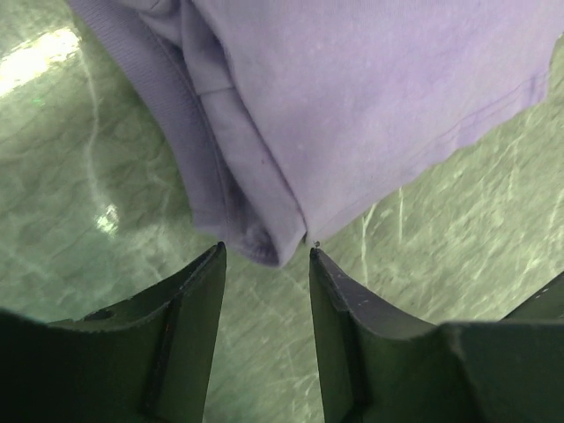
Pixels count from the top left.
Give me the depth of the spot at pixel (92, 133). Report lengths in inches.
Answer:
Around 5.5 in
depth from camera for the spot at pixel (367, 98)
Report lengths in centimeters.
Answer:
Around 15.6 cm
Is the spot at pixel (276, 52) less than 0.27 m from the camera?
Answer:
Yes
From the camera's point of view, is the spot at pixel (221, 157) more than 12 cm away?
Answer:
Yes
